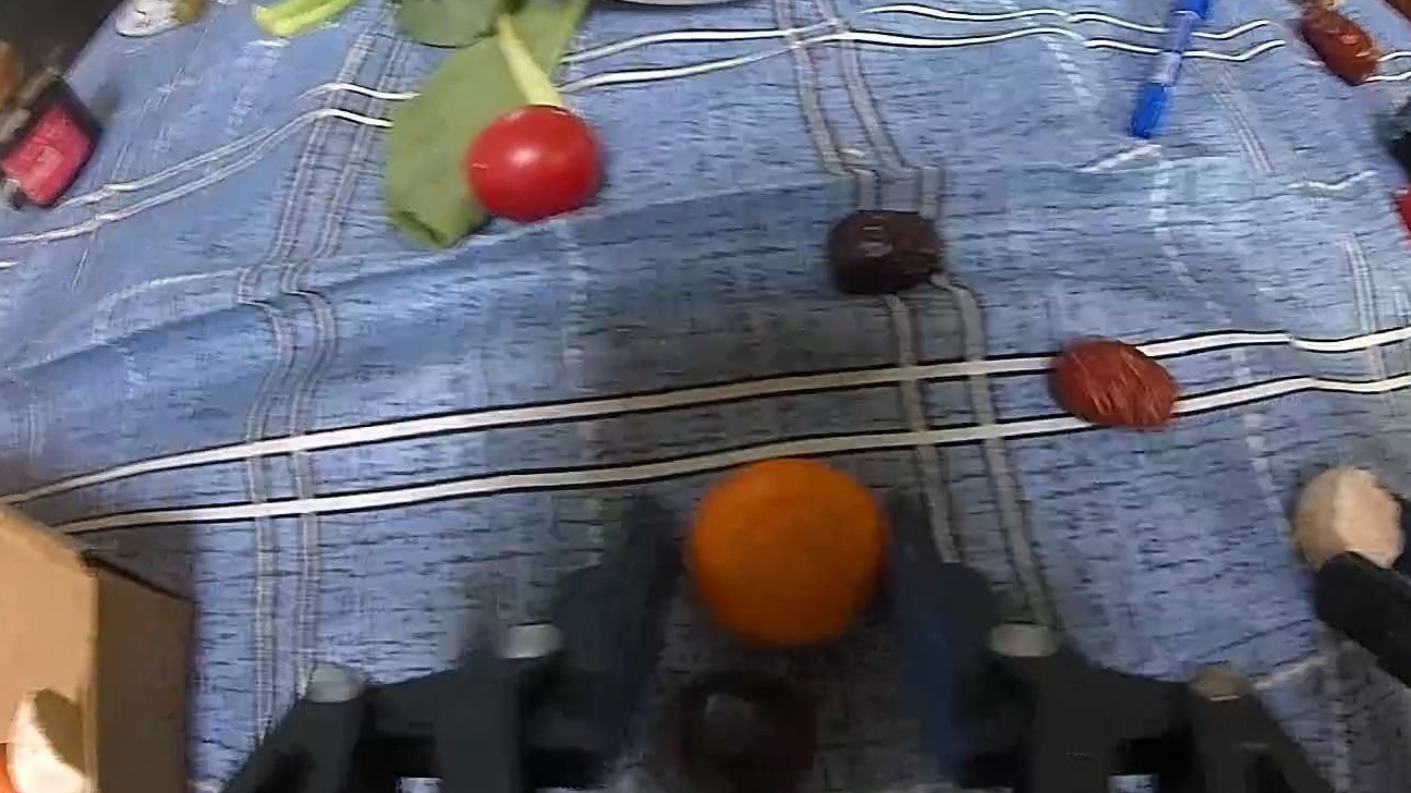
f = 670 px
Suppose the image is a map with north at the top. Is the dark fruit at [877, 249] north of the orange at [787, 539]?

Yes.

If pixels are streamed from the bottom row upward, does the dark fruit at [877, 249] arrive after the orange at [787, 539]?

Yes.

